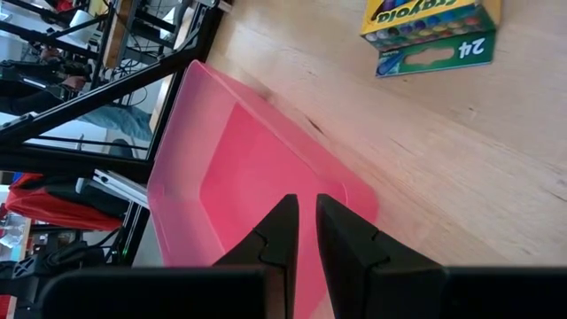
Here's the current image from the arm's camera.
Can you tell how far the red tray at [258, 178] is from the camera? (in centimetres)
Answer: The depth is 30.3 centimetres.
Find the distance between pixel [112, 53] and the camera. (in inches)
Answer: Somewhere near 57.5 inches.
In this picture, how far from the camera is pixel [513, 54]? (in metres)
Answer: Depth: 0.149 metres.
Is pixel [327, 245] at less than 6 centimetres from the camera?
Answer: No.
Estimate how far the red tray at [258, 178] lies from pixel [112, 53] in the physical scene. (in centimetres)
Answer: It comes to 153.3 centimetres.
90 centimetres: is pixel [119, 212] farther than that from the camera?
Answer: Yes.
